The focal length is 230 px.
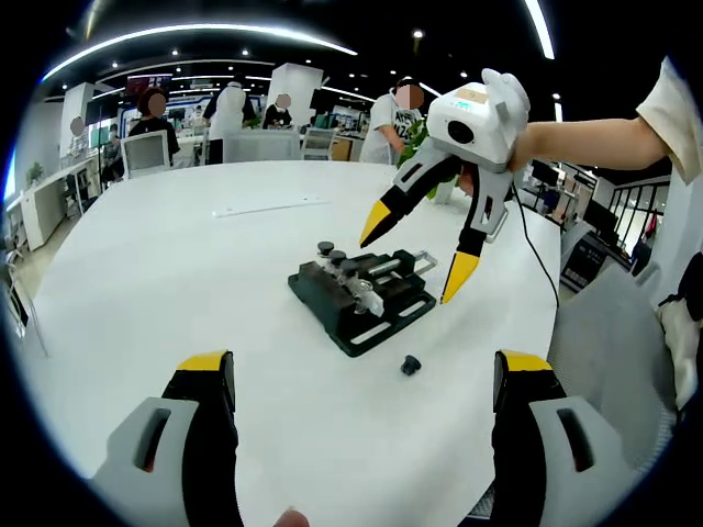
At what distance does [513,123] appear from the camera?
132mm

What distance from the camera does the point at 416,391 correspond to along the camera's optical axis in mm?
184

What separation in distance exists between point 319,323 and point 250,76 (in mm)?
6844

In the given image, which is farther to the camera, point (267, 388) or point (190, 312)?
point (190, 312)

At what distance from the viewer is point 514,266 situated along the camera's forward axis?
47.0cm

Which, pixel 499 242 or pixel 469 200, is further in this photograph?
pixel 469 200

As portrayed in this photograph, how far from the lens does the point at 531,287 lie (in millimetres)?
393

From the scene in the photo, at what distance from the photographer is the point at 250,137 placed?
1.073 metres

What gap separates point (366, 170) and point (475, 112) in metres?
1.075

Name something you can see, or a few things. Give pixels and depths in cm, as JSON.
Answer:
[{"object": "black vise", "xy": [354, 325], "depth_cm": 23.1}, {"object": "white power strip", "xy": [271, 206], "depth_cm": 50.1}]

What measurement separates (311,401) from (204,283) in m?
0.201

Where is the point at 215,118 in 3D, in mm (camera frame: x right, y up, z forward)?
(-1298, 1223, 1523)

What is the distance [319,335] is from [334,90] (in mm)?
6458

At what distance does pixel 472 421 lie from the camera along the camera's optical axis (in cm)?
15.4

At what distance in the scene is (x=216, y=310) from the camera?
0.724ft

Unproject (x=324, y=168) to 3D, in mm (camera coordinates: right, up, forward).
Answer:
(-165, 396, 1016)

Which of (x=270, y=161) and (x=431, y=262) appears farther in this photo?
(x=270, y=161)

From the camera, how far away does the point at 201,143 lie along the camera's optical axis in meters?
1.904
